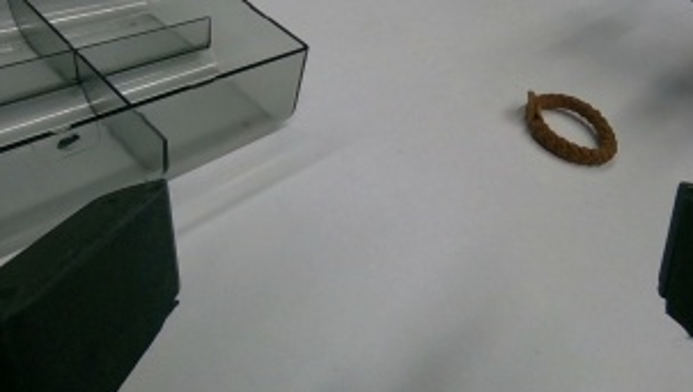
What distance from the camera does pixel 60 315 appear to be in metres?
0.058

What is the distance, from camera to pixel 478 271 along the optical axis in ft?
0.639

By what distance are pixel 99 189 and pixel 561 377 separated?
0.554ft

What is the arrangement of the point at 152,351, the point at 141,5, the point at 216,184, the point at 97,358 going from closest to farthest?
1. the point at 97,358
2. the point at 152,351
3. the point at 216,184
4. the point at 141,5

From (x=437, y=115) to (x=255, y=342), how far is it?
15.2 cm

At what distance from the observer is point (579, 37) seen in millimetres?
360

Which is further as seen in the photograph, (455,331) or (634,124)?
(634,124)

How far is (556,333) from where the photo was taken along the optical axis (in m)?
0.182

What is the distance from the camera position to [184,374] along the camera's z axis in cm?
14.9

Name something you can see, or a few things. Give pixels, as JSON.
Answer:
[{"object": "braided ring", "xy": [572, 127]}]

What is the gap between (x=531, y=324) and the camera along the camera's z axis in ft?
0.600

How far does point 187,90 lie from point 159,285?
10.1 cm

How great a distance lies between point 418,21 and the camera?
1.059 ft

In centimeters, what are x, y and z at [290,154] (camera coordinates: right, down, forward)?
(-2.4, -1.8, 21.7)

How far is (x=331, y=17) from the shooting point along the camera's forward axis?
0.304 meters

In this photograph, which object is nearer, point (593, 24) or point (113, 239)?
point (113, 239)

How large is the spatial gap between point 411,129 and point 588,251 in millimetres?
98

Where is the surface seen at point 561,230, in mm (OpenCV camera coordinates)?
(96, 15, 219)
